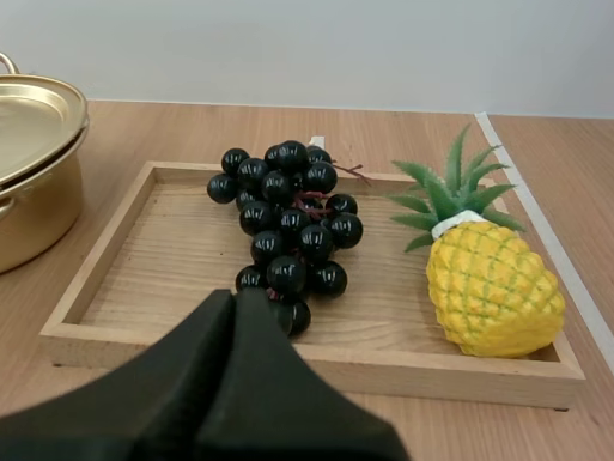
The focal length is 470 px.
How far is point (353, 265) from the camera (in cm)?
28.9
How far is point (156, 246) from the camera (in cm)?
30.2
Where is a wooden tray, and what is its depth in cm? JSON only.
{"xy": [171, 244], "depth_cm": 30.3}
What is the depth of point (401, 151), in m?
0.41
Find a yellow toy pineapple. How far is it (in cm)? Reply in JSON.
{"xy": [496, 297], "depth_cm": 20.4}
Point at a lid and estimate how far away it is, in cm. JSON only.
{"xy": [8, 121], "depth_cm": 30.3}
